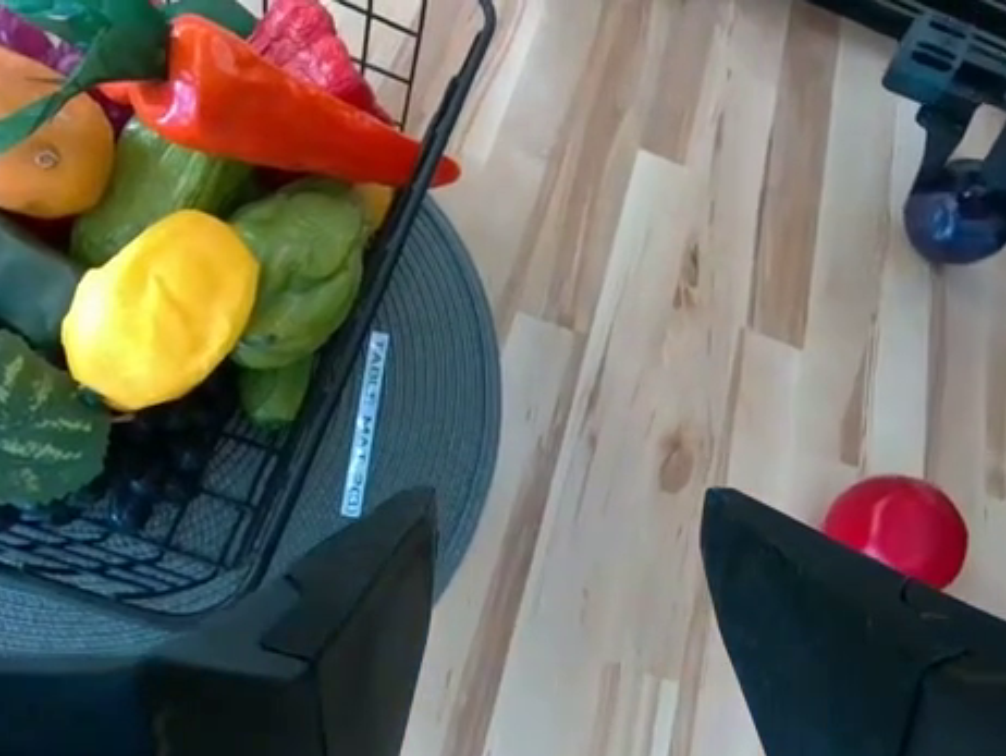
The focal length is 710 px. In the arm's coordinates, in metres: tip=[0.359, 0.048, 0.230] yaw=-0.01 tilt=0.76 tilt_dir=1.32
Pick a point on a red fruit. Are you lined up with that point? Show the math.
Red fruit: at (893, 519)
Going straight down, the gripper lands at: (429, 627)
Error right in the picture ≈ 0.221 m
Error up in the picture ≈ 0.050 m
Picture right, in the arm's axes = (cos(yaw), sin(yaw)) = (cos(-0.01), sin(-0.01)) = (1.000, -0.010)
Picture up, in the arm's axes = (-sin(yaw), cos(yaw)) = (0.010, 1.000)
Move = error right · picture right + error up · picture up = 0.221 · (1.000, -0.010) + 0.050 · (0.010, 1.000) = (0.222, 0.048) m
Goal = tip + move = (0.359, 0.048) + (0.222, 0.048) = (0.581, 0.096) m
Distance to move = √(0.222² + 0.048²) = 0.227 m
Lined up (within 0.02 m)? 0.227 ≥ 0.02, so no
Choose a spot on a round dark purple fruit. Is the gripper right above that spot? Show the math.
Round dark purple fruit: at (965, 216)
Going straight down, the gripper lands at: (429, 627)
Error right in the picture ≈ 0.319 m
Error up in the picture ≈ 0.245 m
Picture right, in the arm's axes = (cos(yaw), sin(yaw)) = (cos(-0.01), sin(-0.01)) = (1.000, -0.010)
Picture up, in the arm's axes = (-sin(yaw), cos(yaw)) = (0.010, 1.000)
Move = error right · picture right + error up · picture up = 0.319 · (1.000, -0.010) + 0.245 · (0.010, 1.000) = (0.321, 0.242) m
Goal = tip + move = (0.359, 0.048) + (0.321, 0.242) = (0.680, 0.290) m
Distance to move = √(0.321² + 0.242²) = 0.402 m
Lined up (within 0.02 m)? 0.402 ≥ 0.02, so no
